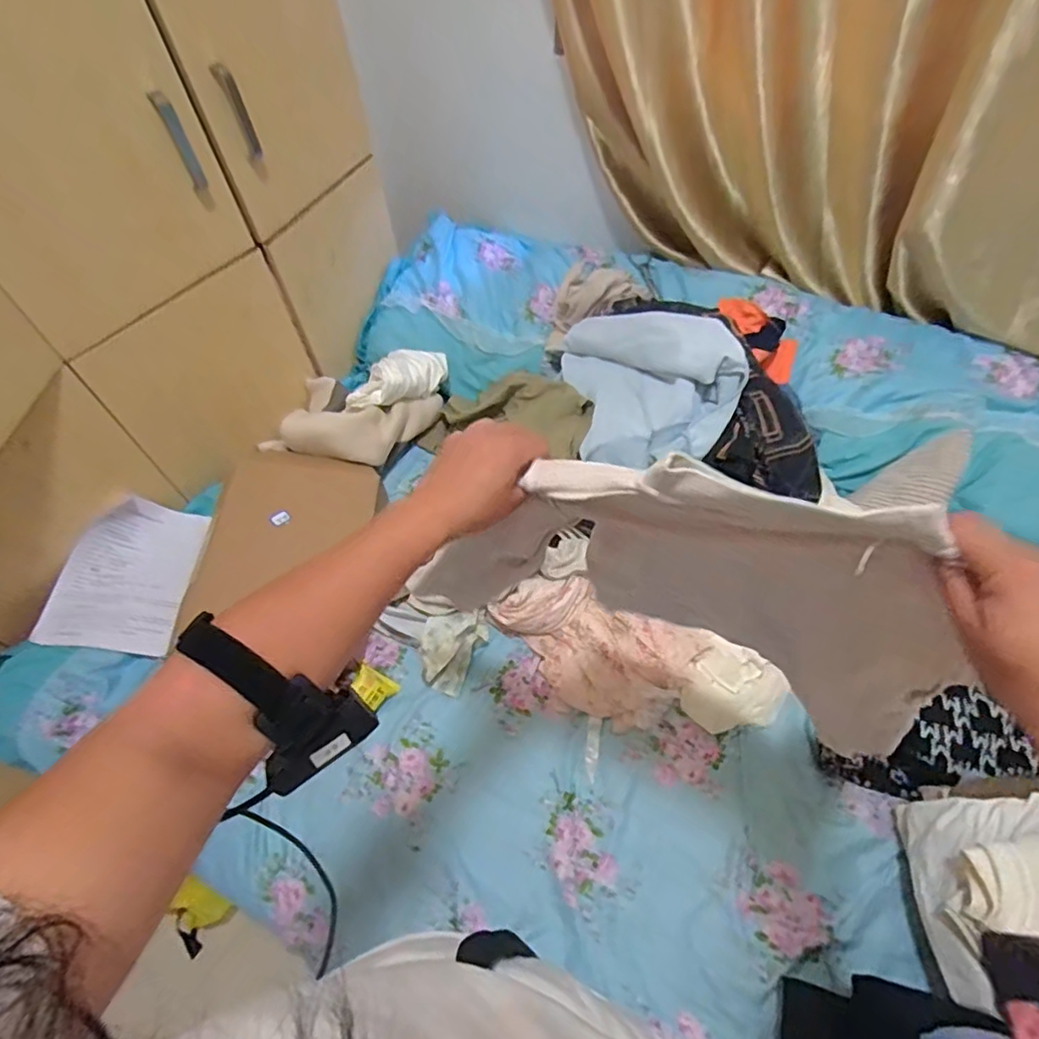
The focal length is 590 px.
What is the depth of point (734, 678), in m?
0.918
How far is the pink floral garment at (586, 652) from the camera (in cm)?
95.9
